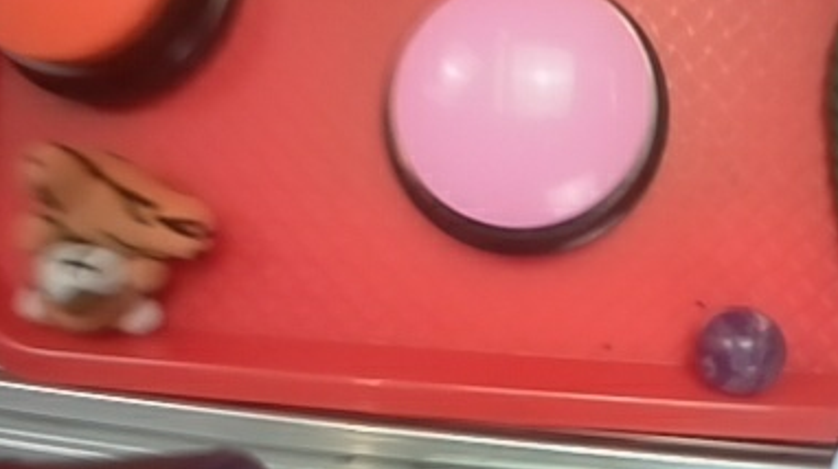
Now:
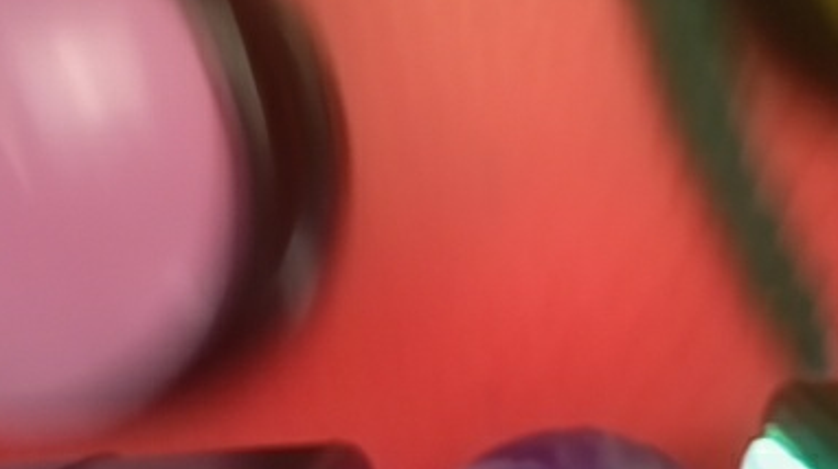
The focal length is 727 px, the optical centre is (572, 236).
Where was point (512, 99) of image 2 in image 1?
[746, 150]
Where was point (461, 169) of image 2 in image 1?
[712, 181]
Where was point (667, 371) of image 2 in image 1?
[798, 313]
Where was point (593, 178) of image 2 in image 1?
[780, 200]
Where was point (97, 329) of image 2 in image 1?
[560, 209]
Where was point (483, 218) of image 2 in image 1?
[718, 208]
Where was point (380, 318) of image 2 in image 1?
[651, 250]
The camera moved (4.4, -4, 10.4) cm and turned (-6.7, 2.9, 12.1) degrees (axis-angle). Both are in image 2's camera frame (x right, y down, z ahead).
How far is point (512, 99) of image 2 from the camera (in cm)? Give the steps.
Same point in image 1: (746, 150)
Lens distortion: small
Without the rotation = (746, 150) rotated by (6.7, -2.9, -12.1) degrees = (680, 33)
Parallax in x = 680 − 512 = 168 px
Pixels from centre = 680 − 572 = 108 px
Depth = (focal length × move right − pixels from centre × move ahead) / parallax = (727 × 4.4 − 108 × 10.4) / 168 = (3198.8 − 1123.2) / 168 = 2075.6 / 168 = 12.4 cm
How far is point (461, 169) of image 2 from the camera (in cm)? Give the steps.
Same point in image 1: (712, 181)
Lens distortion: small
Without the rotation = (712, 181) rotated by (6.7, -2.9, -12.1) degrees = (653, 71)
Parallax in x = 653 − 461 = 192 px
Pixels from centre = 653 − 572 = 81 px
Depth = (focal length × move right − pixels from centre × move ahead) / parallax = (727 × 4.4 − 81 × 10.4) / 192 = (3198.8 − 842.4) / 192 = 2356.4 / 192 = 12.3 cm
